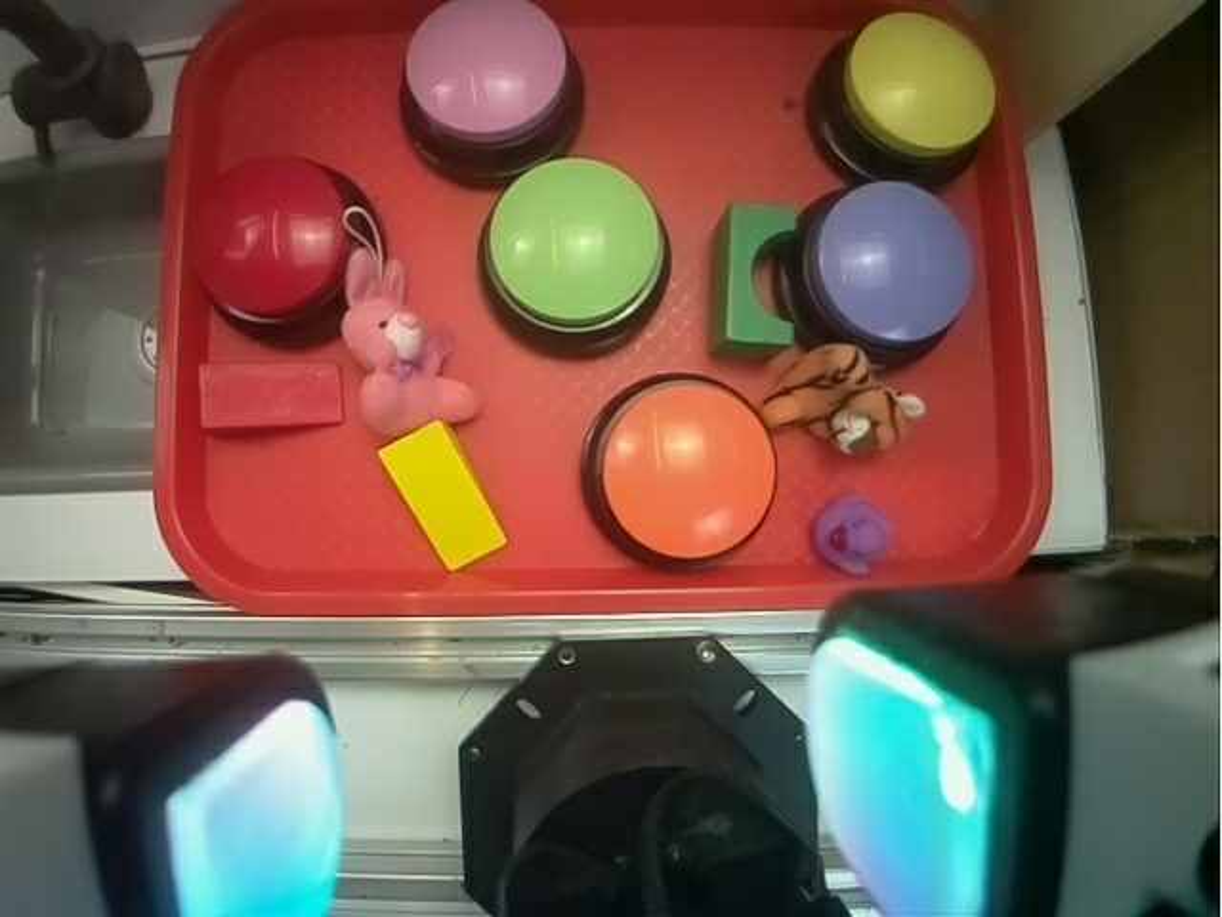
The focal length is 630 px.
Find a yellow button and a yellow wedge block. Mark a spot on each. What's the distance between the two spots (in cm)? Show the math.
Yellow button: at (919, 85), depth ≈ 27.0 cm
Yellow wedge block: at (440, 495), depth ≈ 27.2 cm
Gap in the image plane ≈ 28.3 cm
Depth gap = 27.2 - 27.0 = 0.2 cm
Distance = √(gap in the image plane² + depth gap²) = √(28.3² + 0.2²) = 28.3 cm
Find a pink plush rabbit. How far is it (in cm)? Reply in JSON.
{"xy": [398, 358], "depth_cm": 25.2}
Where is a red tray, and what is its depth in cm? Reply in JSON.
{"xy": [592, 570], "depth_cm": 28.6}
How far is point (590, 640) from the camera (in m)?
0.274
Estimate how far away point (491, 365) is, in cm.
28.9
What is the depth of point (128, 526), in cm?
28.7
